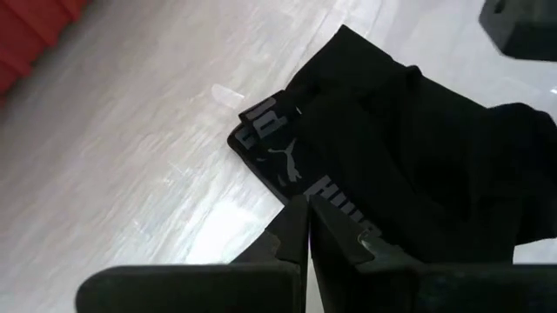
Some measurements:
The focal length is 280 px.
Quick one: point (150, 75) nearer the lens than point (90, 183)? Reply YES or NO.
NO.
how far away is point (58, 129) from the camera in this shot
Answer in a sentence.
It's about 225 millimeters away.
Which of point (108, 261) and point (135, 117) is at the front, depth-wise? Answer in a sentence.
Point (108, 261) is in front.
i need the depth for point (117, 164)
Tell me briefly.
Roughly 219 millimeters.
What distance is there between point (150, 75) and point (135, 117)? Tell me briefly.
Roughly 43 millimeters.
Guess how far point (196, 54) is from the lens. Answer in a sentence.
It's about 259 millimeters away.
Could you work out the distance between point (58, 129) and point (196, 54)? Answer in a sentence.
They're about 129 millimeters apart.
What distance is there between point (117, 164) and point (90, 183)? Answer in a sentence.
It's about 23 millimeters.
